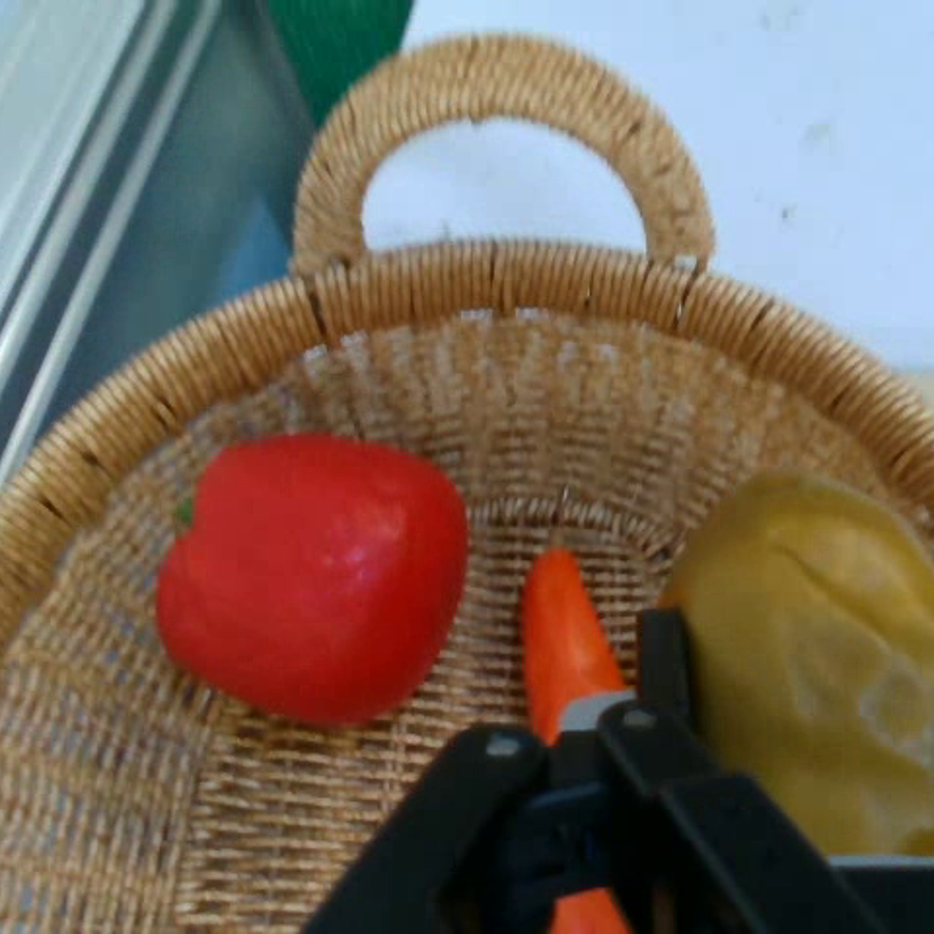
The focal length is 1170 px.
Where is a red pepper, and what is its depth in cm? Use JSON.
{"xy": [308, 573], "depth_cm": 27.8}
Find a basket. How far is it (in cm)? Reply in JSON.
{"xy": [571, 294], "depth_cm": 31.8}
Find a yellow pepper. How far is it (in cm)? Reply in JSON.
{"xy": [833, 660], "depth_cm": 16.7}
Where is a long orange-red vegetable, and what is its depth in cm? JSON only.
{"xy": [559, 645], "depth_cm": 30.4}
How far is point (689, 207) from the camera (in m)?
0.303
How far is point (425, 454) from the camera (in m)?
0.355
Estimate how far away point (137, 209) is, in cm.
52.3
